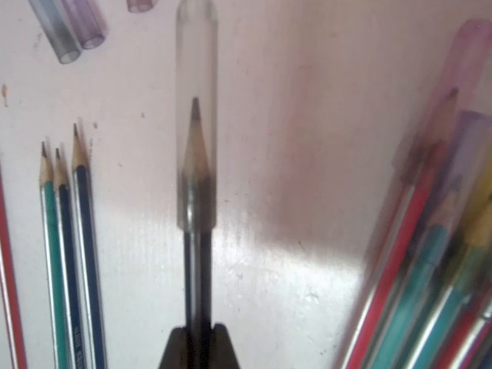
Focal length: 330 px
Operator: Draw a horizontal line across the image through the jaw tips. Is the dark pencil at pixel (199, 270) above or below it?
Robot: above
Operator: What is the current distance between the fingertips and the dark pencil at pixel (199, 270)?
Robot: about 1.0 inches
